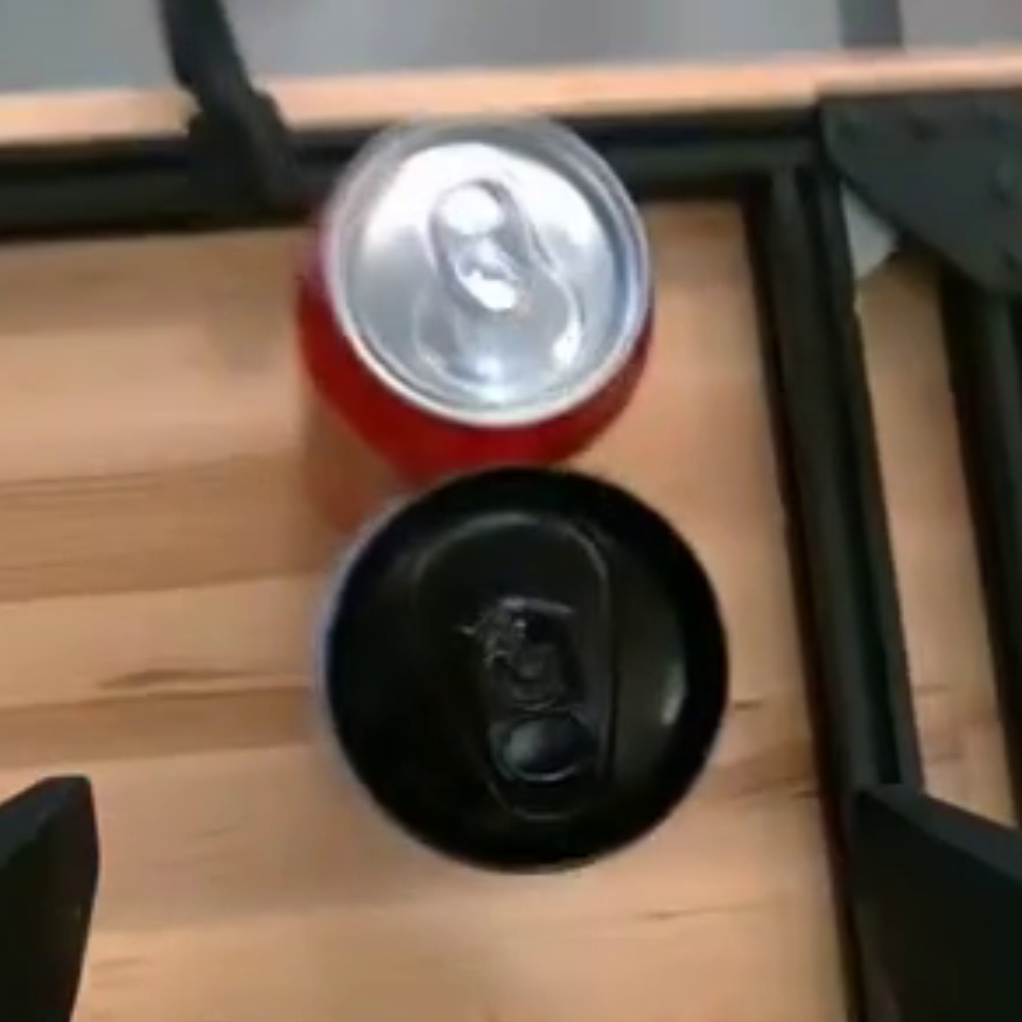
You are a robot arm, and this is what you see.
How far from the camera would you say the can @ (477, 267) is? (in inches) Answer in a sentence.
In camera coordinates, the can @ (477, 267) has a depth of 7.4 in.

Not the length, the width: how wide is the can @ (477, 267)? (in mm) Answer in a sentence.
The real-world width of the can @ (477, 267) is close to 60 mm.

